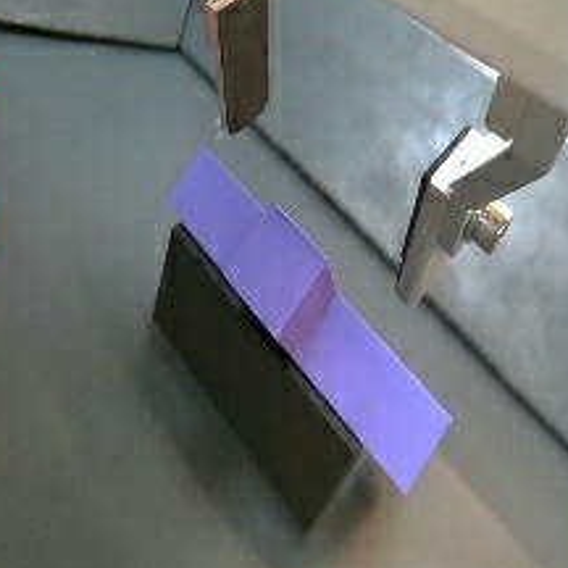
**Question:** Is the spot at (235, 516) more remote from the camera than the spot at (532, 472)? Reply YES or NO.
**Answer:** NO

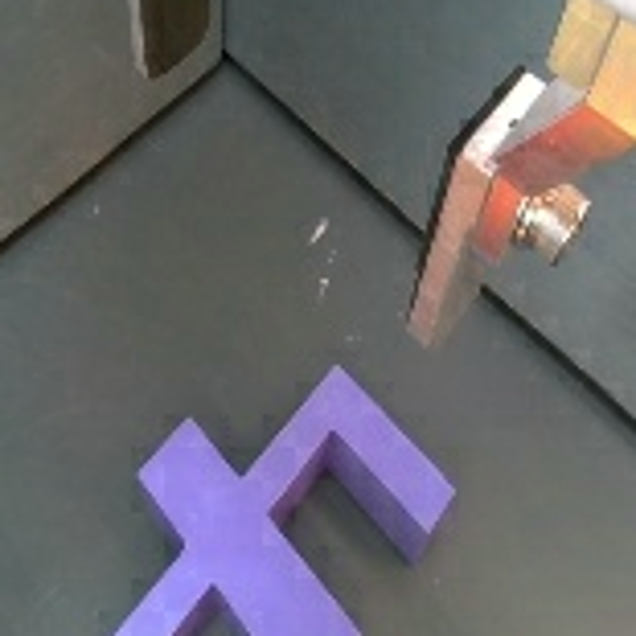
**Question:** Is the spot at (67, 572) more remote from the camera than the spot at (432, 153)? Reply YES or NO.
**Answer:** NO

